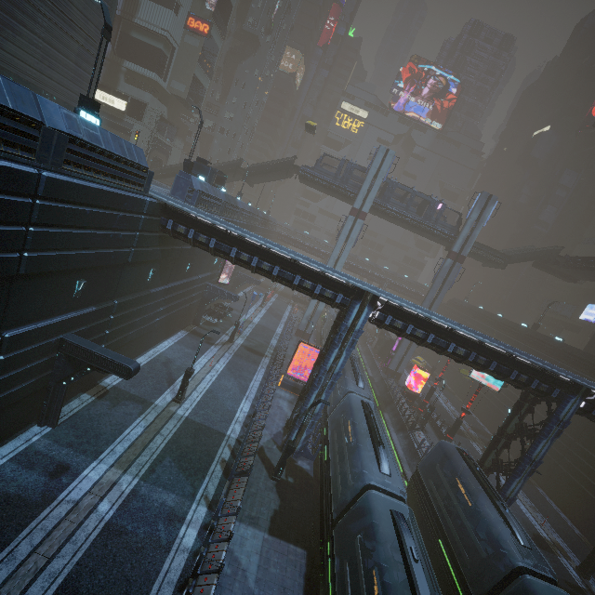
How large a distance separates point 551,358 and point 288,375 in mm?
31257

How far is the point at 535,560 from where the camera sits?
18.5 meters

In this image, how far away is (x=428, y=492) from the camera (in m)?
18.5

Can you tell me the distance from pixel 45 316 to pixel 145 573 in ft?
34.9

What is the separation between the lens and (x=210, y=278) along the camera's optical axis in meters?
31.6

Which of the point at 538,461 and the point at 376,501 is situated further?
the point at 538,461

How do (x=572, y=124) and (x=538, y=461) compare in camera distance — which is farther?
(x=572, y=124)

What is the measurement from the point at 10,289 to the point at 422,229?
40.9m

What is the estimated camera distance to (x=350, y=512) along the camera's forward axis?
42.2 feet

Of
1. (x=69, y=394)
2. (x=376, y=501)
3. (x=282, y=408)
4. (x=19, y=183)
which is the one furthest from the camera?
(x=282, y=408)

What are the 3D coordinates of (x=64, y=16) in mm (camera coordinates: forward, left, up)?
(18531, 14506, 17518)

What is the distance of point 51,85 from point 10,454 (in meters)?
22.0

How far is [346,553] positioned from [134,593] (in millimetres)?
8420

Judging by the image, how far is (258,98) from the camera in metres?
63.1

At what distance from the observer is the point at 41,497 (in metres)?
11.8

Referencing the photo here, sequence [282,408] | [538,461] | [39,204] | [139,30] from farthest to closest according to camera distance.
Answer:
[139,30] > [282,408] > [538,461] > [39,204]

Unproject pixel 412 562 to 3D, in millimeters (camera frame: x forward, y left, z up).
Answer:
(9664, -3730, -8622)

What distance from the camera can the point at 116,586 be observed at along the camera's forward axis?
1027cm

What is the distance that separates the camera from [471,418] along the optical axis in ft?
132

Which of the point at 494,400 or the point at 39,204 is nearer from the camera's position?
the point at 39,204

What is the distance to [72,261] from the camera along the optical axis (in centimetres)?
1230

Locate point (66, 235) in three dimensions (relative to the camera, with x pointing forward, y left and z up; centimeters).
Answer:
(1145, 889, 238)

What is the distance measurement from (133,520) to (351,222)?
35543 mm
